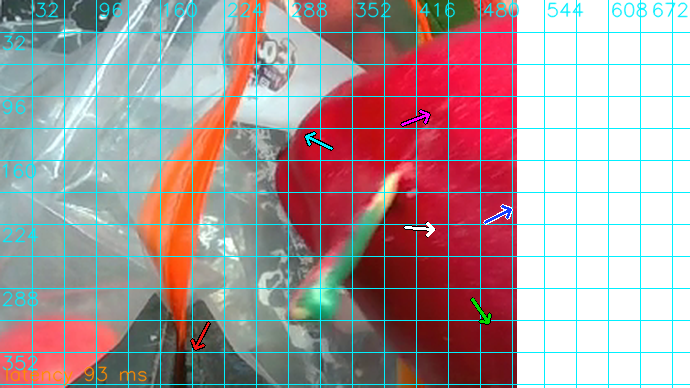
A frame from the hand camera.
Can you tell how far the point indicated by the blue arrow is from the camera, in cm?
10.8
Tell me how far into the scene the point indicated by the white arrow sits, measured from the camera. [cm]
11.5
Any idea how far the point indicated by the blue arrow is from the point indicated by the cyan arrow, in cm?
5.4
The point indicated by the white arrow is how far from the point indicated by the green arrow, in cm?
1.8
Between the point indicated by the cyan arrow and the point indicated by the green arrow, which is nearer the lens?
point indicated by the green arrow
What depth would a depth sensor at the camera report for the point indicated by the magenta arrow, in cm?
12.4
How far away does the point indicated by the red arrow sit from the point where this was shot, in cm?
10.7
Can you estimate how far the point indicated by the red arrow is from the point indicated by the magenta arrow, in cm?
6.0
